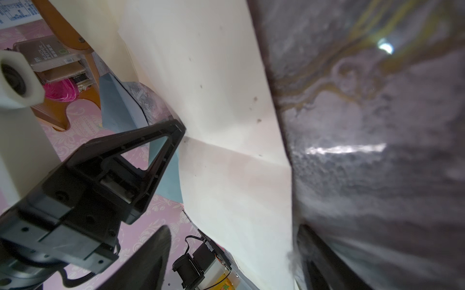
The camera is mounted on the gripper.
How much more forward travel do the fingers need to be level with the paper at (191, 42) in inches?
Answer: 0.9 inches.
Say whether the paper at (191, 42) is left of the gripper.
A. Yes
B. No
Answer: A. Yes
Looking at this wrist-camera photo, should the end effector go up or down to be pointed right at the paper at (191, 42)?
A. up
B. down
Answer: A. up
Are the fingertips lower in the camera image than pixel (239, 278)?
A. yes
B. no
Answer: B. no
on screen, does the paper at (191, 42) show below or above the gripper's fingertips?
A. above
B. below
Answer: A. above
